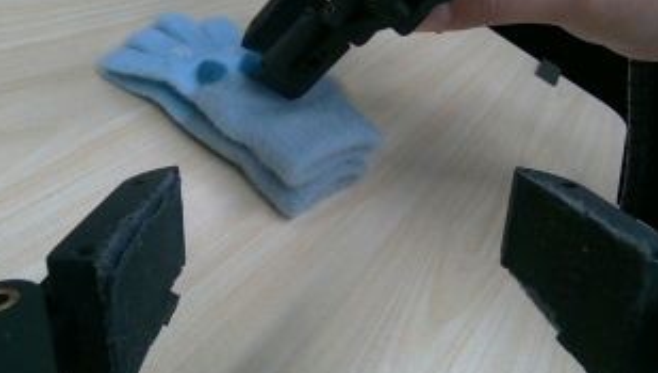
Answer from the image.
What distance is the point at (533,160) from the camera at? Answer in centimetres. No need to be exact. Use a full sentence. From the viewpoint of this photo, the point at (533,160) is 32 centimetres away.
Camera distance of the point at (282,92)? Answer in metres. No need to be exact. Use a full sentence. The distance from the camera to the point at (282,92) is 0.19 metres.
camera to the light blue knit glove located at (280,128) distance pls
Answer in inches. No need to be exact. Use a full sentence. The light blue knit glove located at (280,128) appears at a camera distance of 8 inches.
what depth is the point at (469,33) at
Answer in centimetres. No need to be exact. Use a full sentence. Measured from the camera, the point at (469,33) is 43 centimetres away.
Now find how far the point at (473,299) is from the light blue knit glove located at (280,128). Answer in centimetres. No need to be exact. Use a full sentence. As the crow flies, the light blue knit glove located at (280,128) to the point at (473,299) is 11 centimetres.
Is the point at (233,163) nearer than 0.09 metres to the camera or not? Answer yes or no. no
